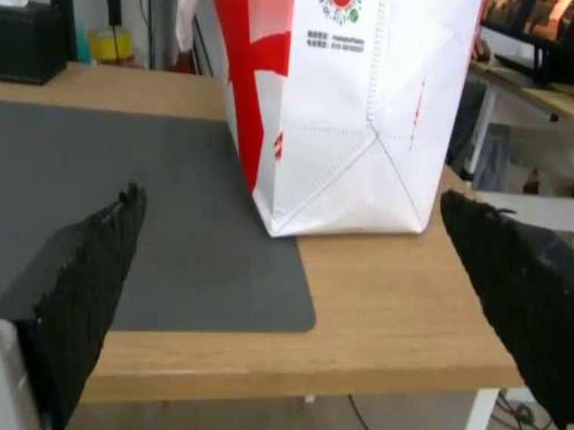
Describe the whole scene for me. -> A white bag with red markings stands on a wooden table, partly over a dark grey mat. Two black gripper fingers reach in from the left and right edges. Behind the table there are cables, other furniture and some blurry clutter.
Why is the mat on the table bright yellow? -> The mat isn't bright yellow; it's dark grey.
How far are point [244, 317] and the bag at [356, 82] from each other in cm? -> about 21.1 cm
What's the camera depth reading for the bag at [356, 82] in cm? -> about 37.4 cm
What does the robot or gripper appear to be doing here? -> It seems to be approaching the bag on the table, perhaps to pick it up or handle something in it, though the photo alone doesn't make this certain.
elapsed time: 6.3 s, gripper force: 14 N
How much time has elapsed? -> The elapsed time is 6.3 s.
Say the depth of point [414, 213]. (Unit: cm) -> about 44.8 cm
